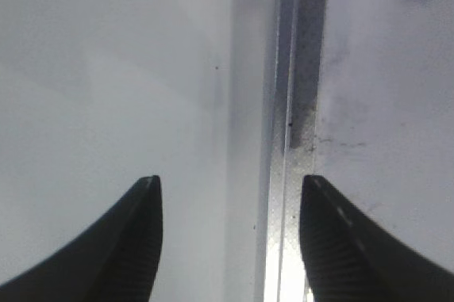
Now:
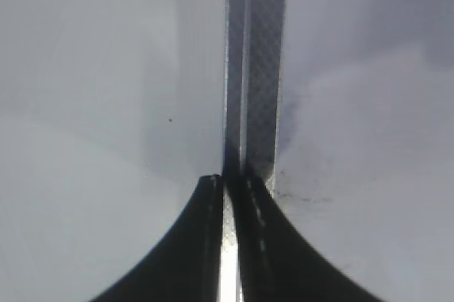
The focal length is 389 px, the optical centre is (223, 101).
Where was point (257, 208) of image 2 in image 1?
on the gripper
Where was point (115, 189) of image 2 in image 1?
[155, 131]
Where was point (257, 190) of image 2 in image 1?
on the gripper
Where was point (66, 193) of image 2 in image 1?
[113, 135]
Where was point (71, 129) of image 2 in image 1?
[118, 79]
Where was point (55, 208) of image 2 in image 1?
[104, 148]
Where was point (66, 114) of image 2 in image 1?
[114, 66]
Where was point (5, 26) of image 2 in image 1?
out of view
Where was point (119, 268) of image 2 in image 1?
hidden
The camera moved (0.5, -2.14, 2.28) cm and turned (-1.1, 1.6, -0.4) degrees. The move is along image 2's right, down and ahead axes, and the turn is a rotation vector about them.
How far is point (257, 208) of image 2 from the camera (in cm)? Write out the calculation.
Same point in image 1: it moves with the camera, so can't triangulate
Estimated depth ≈ 9.4 cm
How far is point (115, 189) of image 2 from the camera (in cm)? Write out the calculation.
Same point in image 1: (155, 131)
Lens distortion: small
Without the rotation = (155, 131) rotated by (1.1, -1.6, 0.4) degrees = (144, 123)
Shift in y = 123 − 189 = -66 px
Pixels from centre = 123 − 101 = 22 px
Depth = (focal length × move down − pixels from centre × move ahead) ÷ shift = (389 × (-2.14) − 22 × 2.28) ÷ (-66) = (-832.46 − 50.16) ÷ (-66) = -882.62 ÷ (-66) = 13.4 cm
